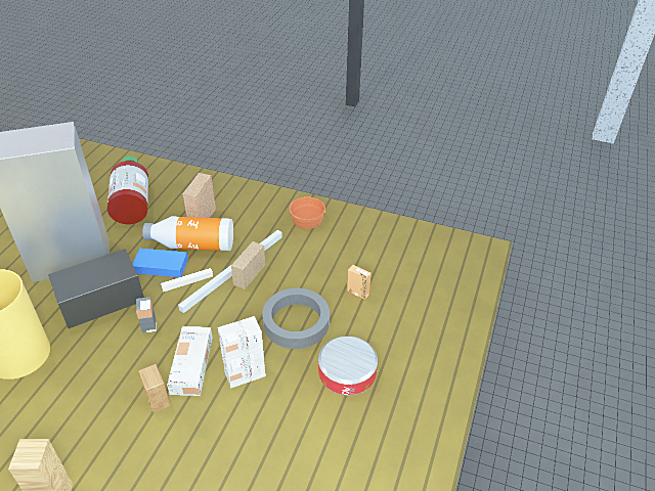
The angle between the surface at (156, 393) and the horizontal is 90 deg.
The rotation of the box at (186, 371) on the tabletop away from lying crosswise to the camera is 88 deg.
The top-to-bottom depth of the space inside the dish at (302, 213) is 2.0 centimetres.
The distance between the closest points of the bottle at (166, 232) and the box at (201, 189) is 1.0 centimetres.
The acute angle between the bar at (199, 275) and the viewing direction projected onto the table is 64 deg.
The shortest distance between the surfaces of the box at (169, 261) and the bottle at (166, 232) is 0.8 centimetres.
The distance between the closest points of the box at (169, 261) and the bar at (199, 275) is 0.9 centimetres.
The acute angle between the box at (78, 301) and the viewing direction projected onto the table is 60 deg.
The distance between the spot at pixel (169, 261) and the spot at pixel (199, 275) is 5.9 centimetres.
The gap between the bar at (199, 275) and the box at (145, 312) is 5.9 centimetres.
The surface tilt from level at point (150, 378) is 0 deg.
